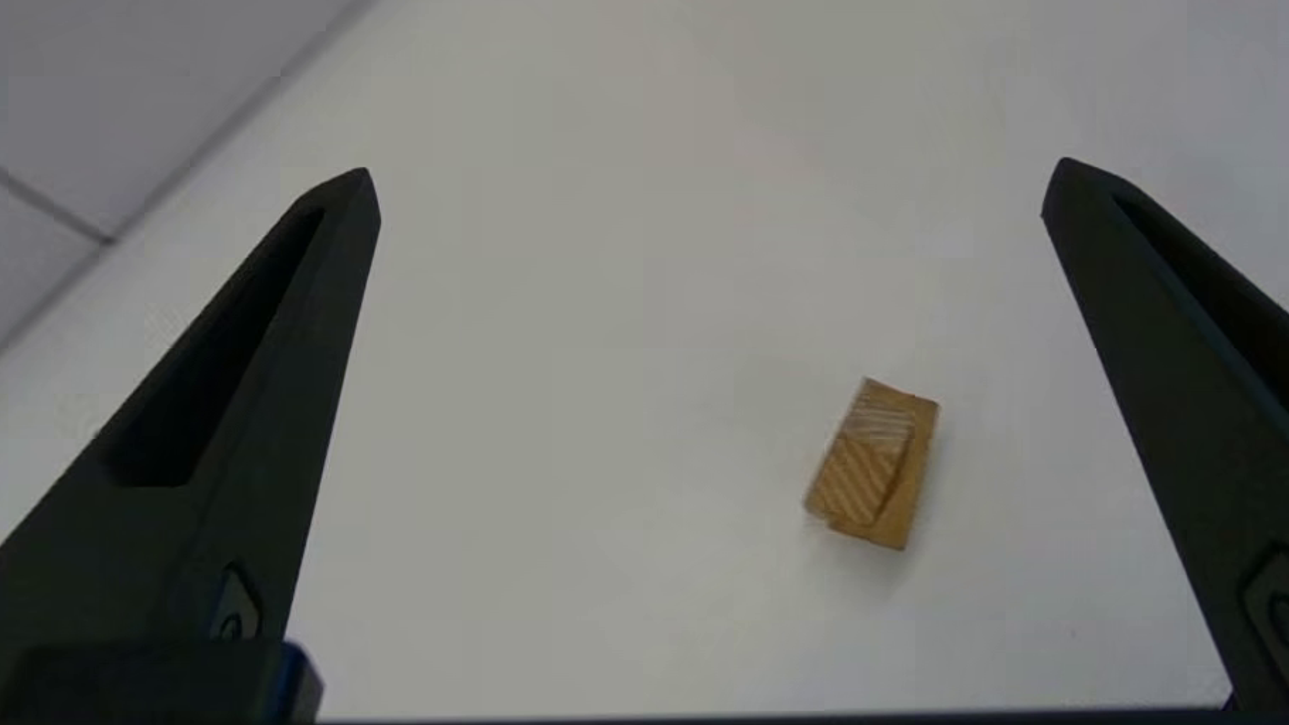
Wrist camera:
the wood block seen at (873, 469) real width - 3.8 cm
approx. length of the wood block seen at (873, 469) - 6.0 cm
